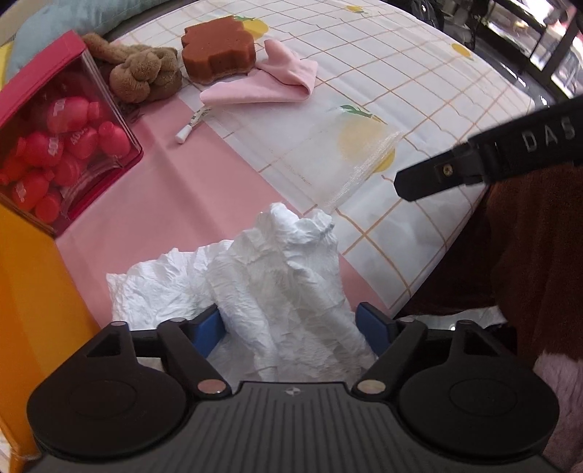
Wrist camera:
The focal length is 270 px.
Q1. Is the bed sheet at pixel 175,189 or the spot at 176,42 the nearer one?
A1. the bed sheet at pixel 175,189

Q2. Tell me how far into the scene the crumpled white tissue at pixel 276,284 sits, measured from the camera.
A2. 118 millimeters

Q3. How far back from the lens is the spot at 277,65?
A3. 213 millimeters

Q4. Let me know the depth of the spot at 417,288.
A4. 170 millimeters

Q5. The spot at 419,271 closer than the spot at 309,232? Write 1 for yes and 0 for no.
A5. 0

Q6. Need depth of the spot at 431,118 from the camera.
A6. 221 millimeters

